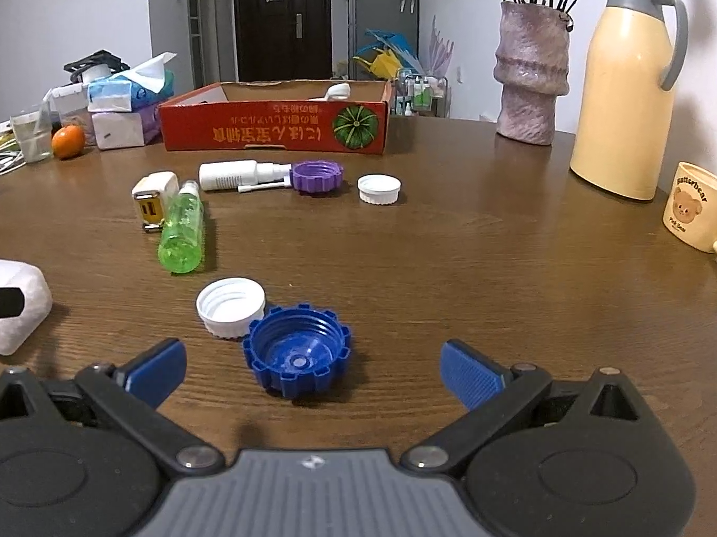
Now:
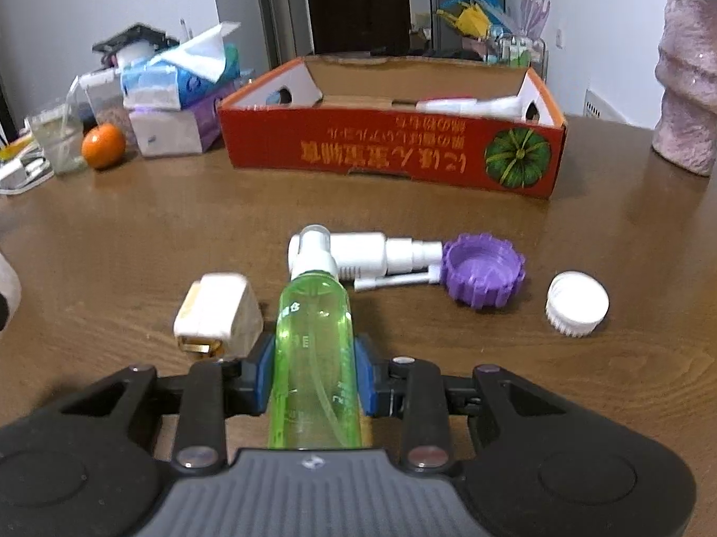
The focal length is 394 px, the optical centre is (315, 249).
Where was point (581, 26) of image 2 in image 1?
[476, 60]
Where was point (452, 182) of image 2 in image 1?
[314, 148]
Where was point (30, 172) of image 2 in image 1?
[3, 164]
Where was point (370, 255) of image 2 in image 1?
[247, 169]
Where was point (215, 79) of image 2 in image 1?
[156, 91]
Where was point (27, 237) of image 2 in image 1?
[9, 196]
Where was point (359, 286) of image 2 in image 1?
[241, 189]
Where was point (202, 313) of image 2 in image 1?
[148, 184]
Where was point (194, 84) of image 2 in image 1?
[142, 94]
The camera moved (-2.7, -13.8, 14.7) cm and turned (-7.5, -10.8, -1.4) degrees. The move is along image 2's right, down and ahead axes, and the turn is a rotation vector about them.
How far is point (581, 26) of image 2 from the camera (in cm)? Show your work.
In image 1: (476, 60)
Lens distortion: too large to triangulate
Depth ≈ 106.7 cm
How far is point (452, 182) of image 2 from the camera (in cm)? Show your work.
In image 1: (314, 148)
Lens distortion: too large to triangulate
Depth ≈ 33.3 cm
